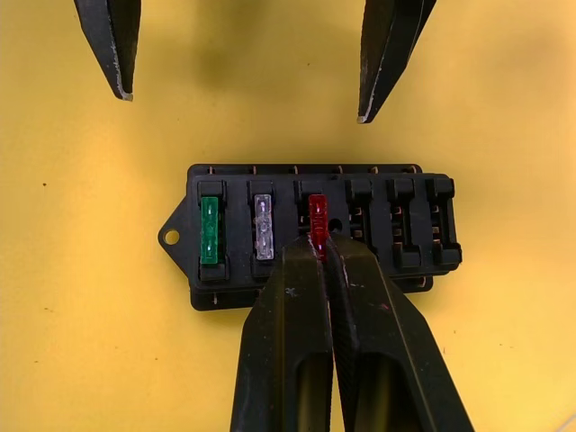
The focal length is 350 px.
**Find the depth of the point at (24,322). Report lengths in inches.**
4.4 inches

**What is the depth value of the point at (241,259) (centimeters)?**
10.9 centimeters

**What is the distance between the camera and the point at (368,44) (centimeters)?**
11.0 centimeters

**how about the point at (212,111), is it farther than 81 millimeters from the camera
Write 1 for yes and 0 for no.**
1

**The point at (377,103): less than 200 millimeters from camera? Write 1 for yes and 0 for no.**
1

